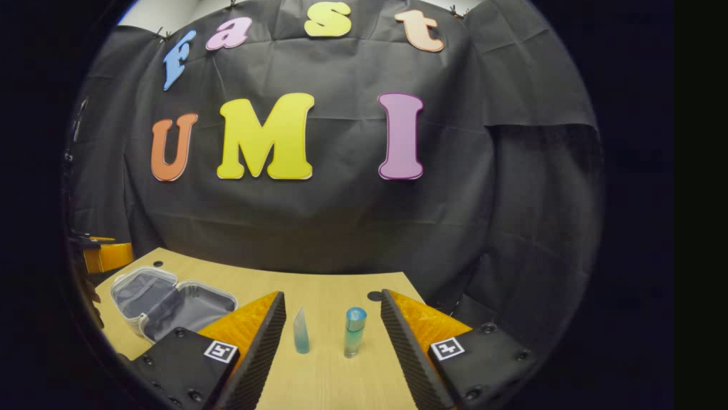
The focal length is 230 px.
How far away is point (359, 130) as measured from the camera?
0.764m

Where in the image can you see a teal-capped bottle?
(354,331)

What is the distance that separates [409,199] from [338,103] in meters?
0.462

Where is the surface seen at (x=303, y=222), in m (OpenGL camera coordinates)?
(-0.210, -0.067, -0.802)

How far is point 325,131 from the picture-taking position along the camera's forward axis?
75.0 cm

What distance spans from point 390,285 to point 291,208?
18.40 inches

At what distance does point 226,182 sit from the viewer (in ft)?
2.395

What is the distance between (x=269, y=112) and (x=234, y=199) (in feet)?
1.233

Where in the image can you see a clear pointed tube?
[300, 332]

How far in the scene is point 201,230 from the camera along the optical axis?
0.746 meters

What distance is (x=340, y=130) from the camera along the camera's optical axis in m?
0.758

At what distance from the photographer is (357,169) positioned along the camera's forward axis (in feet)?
2.576

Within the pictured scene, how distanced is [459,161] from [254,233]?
0.844 meters

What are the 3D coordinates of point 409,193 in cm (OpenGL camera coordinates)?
(16.9, 4.8, -84.0)

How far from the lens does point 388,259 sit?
0.881 m

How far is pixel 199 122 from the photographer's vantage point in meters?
0.674
